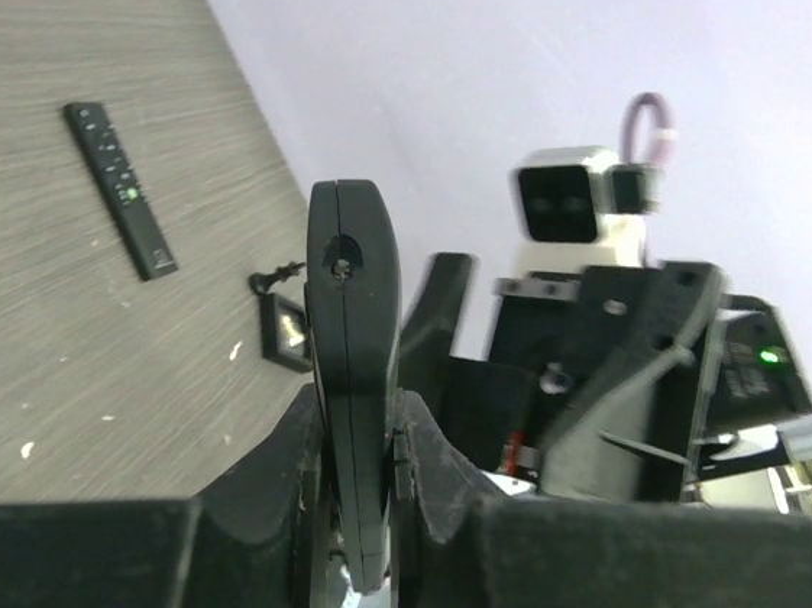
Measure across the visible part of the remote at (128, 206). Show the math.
Real span ≈ 15.1 cm
Edge pixels: (80, 103), (161, 276)
Apparent span = √((161 - 80)² + (276 - 103)²) = 191 px
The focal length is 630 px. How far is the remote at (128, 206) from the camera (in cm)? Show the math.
Distance from the camera = focal length · real span / apparent span = 630 · 15.1 / 191 = 49.8 cm
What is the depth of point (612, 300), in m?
0.270
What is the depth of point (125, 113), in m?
0.561
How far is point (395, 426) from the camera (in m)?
0.111
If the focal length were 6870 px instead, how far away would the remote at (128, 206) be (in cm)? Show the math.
Distance from the camera = focal length · real span / apparent span = 6870 · 15.1 / 191 = 543.1 cm
